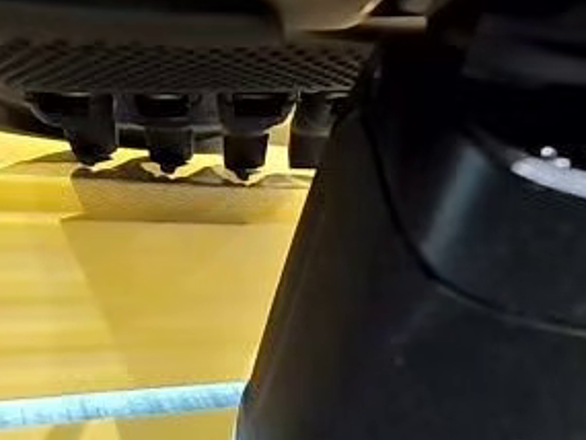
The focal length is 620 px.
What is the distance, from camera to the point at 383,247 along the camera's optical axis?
2.42 inches

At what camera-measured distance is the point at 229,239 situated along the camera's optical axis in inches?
5.85

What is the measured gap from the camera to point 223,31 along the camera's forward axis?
6.4 centimetres

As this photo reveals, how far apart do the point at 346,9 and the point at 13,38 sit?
0.035 meters

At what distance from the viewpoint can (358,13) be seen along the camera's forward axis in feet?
0.208

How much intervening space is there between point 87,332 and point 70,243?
22 mm

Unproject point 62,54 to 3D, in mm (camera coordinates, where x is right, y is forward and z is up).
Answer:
(-29, 75, 21)

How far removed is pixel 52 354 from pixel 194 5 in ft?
0.359

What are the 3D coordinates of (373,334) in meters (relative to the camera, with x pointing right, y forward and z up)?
(0.008, 0.063, -0.011)

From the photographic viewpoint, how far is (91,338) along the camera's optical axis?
0.473 ft

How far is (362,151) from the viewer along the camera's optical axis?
0.066 metres

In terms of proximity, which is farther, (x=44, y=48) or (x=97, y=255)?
(x=97, y=255)

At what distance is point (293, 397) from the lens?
0.071 m

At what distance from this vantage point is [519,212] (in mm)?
55

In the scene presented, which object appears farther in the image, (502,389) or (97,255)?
(97,255)

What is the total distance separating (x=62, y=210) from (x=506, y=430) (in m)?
0.106

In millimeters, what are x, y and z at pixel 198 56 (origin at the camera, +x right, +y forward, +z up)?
(-12, 75, 20)

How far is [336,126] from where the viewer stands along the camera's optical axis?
0.074 m

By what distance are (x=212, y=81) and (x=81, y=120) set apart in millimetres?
41
